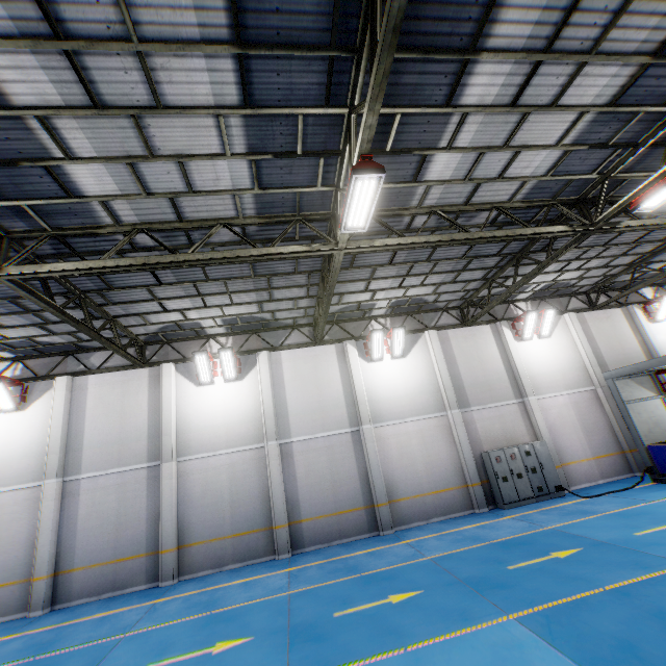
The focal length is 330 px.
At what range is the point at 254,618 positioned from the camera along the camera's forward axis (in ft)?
25.5

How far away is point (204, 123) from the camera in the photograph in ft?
19.7

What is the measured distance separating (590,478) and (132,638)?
17579 millimetres

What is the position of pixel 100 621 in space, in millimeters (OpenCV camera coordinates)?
(-6504, 8076, 9312)

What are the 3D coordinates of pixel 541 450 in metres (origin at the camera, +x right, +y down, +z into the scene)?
(8.95, 5.02, 14.28)

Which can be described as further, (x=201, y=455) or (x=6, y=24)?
(x=201, y=455)

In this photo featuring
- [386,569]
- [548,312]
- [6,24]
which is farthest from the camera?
[548,312]

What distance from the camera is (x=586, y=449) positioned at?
49.9 ft

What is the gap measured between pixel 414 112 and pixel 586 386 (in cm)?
1618

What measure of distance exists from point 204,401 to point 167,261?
7.92m

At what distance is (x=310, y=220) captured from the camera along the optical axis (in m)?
8.70

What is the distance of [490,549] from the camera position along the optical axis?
9.33 m

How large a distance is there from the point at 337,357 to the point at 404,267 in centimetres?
525

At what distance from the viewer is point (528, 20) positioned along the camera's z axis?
17.6 ft

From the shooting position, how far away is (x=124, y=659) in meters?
6.99

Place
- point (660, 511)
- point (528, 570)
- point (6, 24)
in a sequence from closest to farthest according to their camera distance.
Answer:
point (6, 24) < point (528, 570) < point (660, 511)

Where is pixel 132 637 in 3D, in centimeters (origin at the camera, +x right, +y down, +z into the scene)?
(-478, 727, 795)

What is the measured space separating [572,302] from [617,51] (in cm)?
1477

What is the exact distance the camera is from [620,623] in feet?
17.2

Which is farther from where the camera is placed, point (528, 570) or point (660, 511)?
point (660, 511)

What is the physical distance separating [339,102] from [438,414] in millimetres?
12753

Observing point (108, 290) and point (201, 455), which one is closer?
point (108, 290)

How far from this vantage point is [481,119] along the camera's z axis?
6.93m
